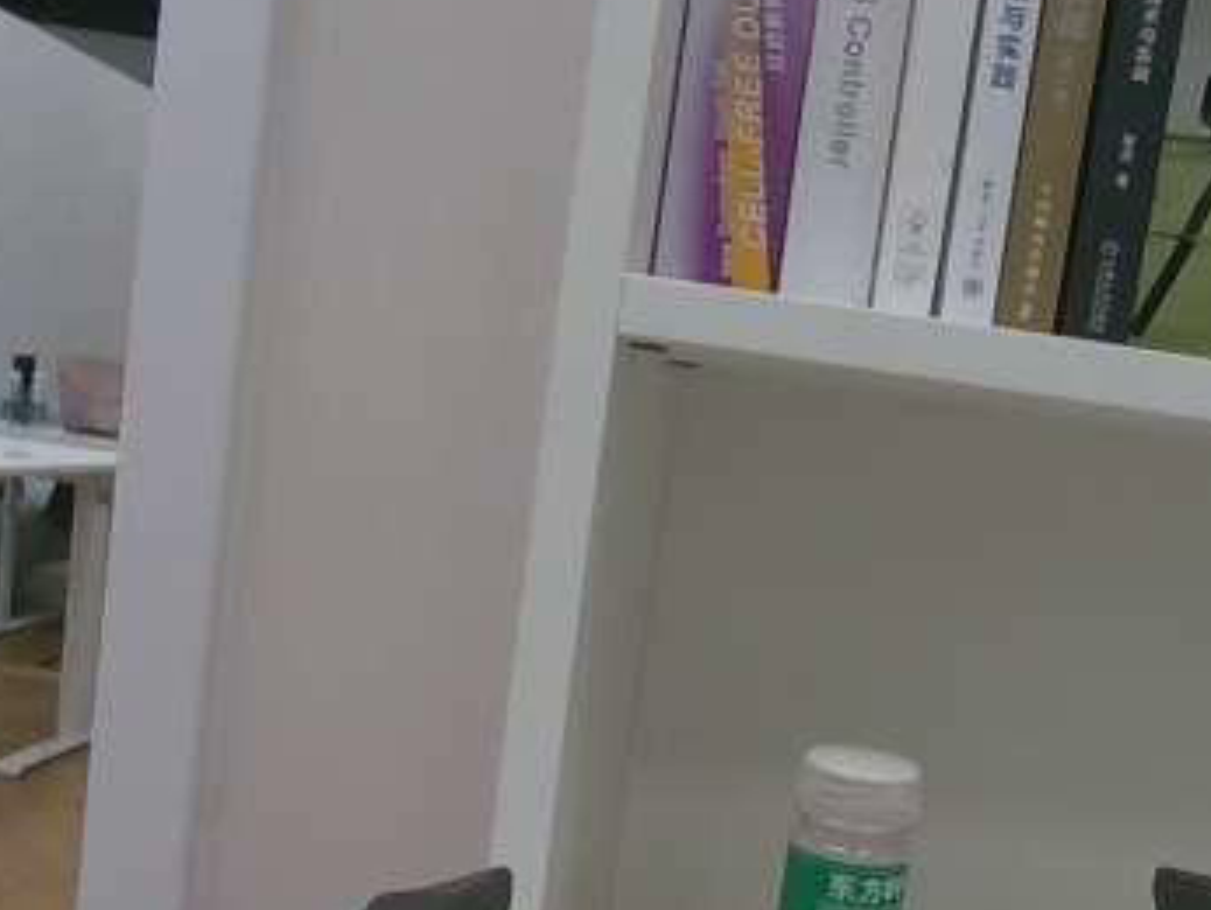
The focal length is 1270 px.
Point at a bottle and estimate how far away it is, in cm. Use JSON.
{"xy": [855, 806], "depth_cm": 38.3}
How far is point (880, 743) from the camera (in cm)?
57.6
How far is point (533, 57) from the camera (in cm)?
55.8
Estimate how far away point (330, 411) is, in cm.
57.8
